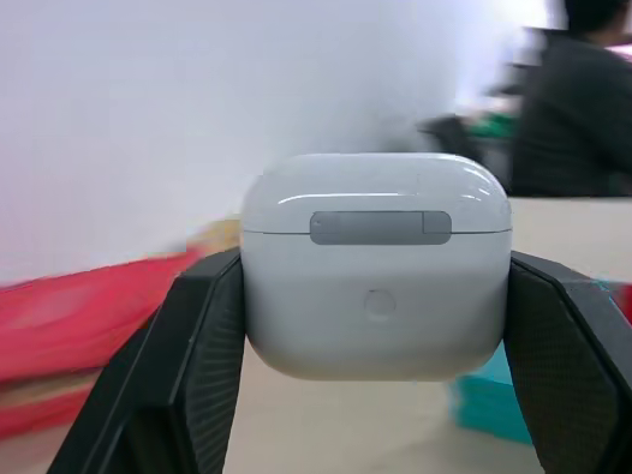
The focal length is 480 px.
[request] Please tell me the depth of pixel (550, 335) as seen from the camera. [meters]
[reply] ~0.073 meters
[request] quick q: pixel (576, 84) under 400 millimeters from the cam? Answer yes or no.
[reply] no
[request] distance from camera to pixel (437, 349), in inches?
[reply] ~3.4 inches
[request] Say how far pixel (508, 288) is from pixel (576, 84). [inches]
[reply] ~39.6 inches
